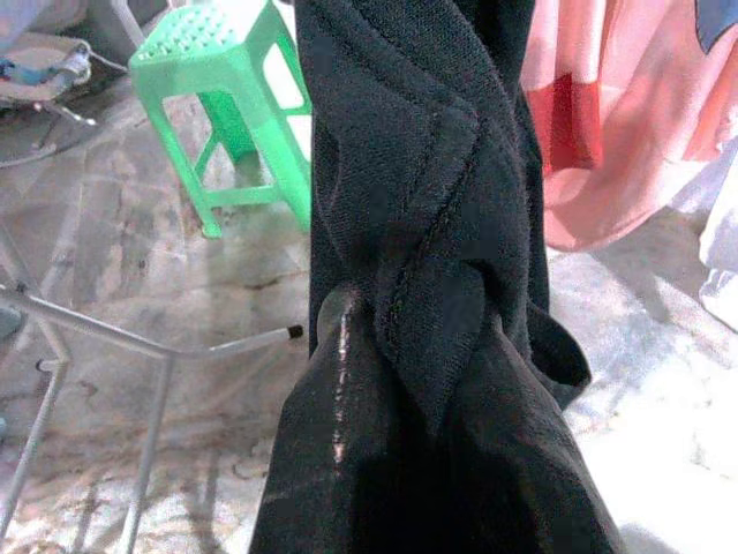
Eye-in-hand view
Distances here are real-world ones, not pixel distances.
Point column 295, row 167 to point column 93, row 529, how far? -> Around 0.77 metres
Range to point column 646, row 308? -> Around 0.84 metres
Would point column 412, row 389 be farther from the viewpoint than point column 93, row 529? (yes/no) -> No
Which one is deeper in the image, point column 573, row 136 or point column 248, row 461? -> Point column 248, row 461
What is the direct line distance between point column 248, row 461 and point column 573, row 136? -> Around 0.72 metres
If you measured straight from point column 412, row 389 to point column 236, row 271 with a ruler, what would you get? -> Around 1.07 metres
What distance separates point column 295, row 167 from the camera? -> Around 0.99 metres
Estimate depth: point column 236, row 271. -> Around 1.08 metres
